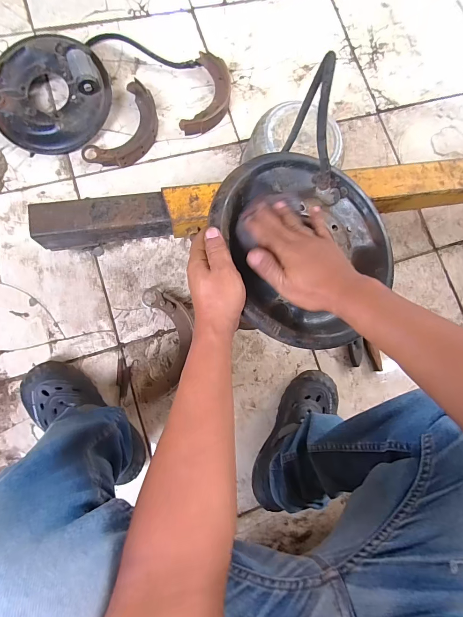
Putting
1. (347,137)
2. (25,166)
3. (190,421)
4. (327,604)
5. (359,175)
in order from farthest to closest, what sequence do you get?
(347,137), (25,166), (359,175), (327,604), (190,421)

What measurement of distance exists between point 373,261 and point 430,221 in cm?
49.6

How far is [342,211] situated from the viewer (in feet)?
1.480

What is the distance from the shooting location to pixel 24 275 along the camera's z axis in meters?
0.657

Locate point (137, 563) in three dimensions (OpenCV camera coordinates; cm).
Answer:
(-6.7, 18.2, 22.0)

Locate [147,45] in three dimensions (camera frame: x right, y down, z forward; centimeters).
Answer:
(-21.0, -65.8, 77.3)

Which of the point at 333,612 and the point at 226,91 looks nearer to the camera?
the point at 333,612

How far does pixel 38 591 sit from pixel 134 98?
878 mm

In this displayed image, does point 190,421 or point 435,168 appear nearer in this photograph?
point 190,421

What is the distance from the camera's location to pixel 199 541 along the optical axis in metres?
0.230

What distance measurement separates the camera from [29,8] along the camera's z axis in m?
0.739

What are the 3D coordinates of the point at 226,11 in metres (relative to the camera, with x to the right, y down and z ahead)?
(-0.014, -0.785, 0.815)

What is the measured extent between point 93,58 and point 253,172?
0.585 meters

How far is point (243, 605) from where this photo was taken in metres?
0.284

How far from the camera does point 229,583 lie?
29.1 centimetres

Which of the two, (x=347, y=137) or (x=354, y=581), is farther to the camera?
(x=347, y=137)

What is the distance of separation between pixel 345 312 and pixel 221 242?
15.6 cm

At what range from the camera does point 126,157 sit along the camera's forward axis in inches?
27.16

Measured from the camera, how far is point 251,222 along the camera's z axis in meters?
0.389

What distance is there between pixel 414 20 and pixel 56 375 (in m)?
1.306

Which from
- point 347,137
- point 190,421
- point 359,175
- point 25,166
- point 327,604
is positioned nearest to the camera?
point 190,421

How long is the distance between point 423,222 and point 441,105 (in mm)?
348

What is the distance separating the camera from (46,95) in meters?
0.719
